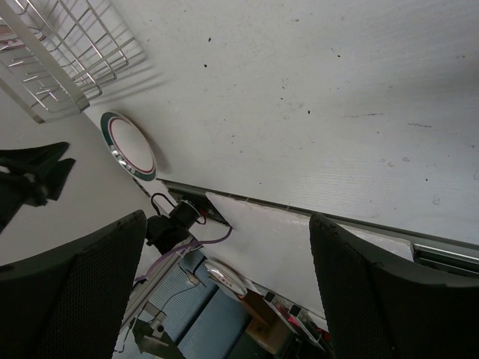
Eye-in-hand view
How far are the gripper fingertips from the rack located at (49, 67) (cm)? Around 28.3 cm to the rack located at (49, 67).
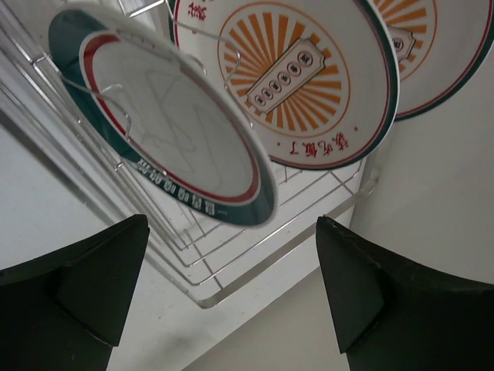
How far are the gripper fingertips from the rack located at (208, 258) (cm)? Around 41.5 cm to the rack located at (208, 258).
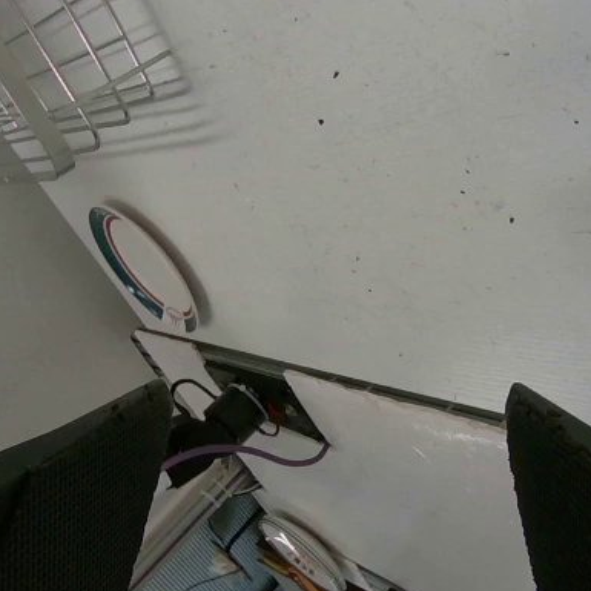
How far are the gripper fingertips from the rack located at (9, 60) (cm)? Around 29.7 cm to the rack located at (9, 60).
